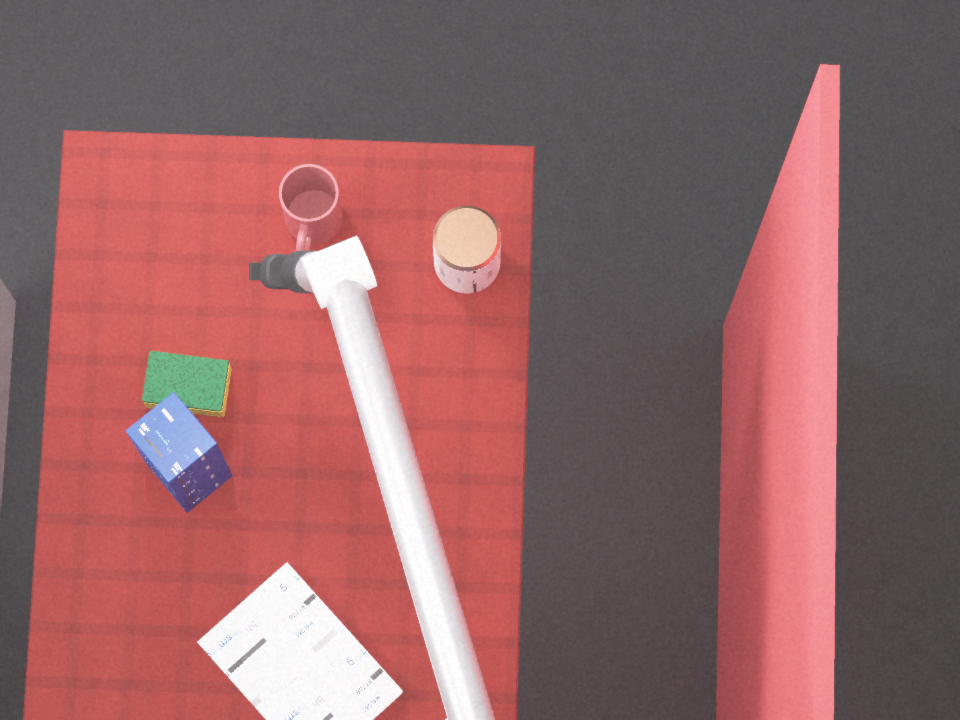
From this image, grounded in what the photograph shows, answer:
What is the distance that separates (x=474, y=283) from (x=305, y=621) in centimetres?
41.4

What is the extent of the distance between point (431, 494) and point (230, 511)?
0.222m

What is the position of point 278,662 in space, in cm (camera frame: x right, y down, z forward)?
(-21.8, 32.7, 312.0)

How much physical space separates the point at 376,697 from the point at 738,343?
0.970 metres

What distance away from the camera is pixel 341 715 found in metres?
3.108

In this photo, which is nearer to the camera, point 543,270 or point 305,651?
point 305,651

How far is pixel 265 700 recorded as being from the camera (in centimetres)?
311.1

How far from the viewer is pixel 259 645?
312.4 centimetres

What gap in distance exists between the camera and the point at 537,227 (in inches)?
164.67

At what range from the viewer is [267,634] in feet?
10.258

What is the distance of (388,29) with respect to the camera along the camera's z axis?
13.931ft

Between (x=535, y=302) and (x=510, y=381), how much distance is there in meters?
0.963

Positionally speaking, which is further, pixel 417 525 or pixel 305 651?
pixel 305 651

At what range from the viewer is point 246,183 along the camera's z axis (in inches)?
128.01

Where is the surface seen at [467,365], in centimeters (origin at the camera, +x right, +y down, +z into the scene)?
(-1.4, 0.6, 320.7)

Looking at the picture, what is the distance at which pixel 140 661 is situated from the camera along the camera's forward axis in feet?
10.293

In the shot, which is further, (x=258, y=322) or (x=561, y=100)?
(x=561, y=100)
